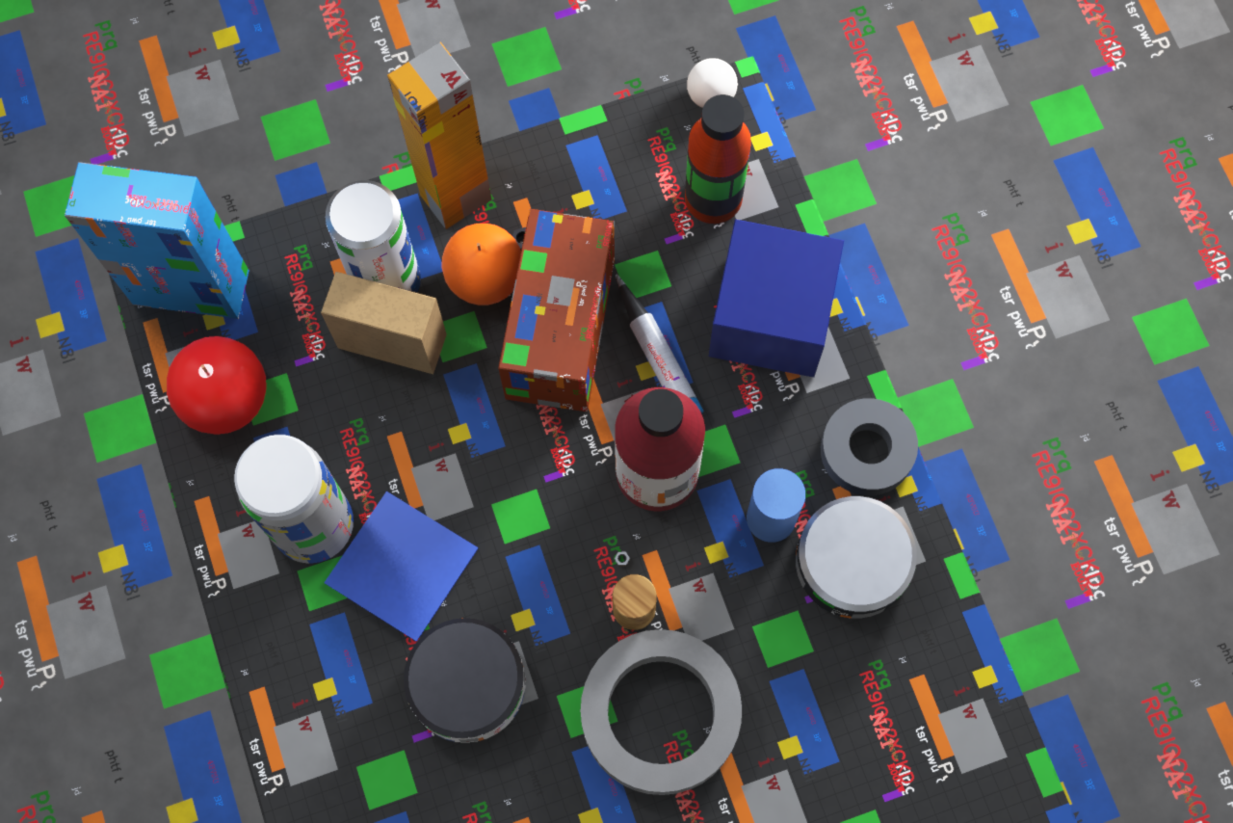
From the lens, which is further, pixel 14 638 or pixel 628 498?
pixel 14 638

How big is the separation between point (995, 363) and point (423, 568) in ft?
3.66

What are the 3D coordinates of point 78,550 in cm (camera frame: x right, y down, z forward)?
(-66.3, 17.1, 210.7)

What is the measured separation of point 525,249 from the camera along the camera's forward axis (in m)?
1.26

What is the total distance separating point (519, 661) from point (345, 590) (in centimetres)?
14.6

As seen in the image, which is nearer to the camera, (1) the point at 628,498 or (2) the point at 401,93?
(2) the point at 401,93

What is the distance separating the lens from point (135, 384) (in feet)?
7.12

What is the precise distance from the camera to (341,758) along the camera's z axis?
1225 mm

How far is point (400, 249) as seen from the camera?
1236 mm

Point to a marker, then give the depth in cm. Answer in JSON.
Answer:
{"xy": [655, 345], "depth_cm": 129.7}

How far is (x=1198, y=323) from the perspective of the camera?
218.6 cm

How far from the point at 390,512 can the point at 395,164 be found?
1070 mm

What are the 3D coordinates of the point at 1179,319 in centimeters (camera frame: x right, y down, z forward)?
(72.0, -11.8, 218.8)

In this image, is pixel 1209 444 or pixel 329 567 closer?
pixel 329 567

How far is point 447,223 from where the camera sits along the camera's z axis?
52.65 inches

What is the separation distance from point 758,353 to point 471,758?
1.196 ft

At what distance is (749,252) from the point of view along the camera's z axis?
1.26 metres

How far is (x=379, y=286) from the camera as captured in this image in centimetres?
124.8
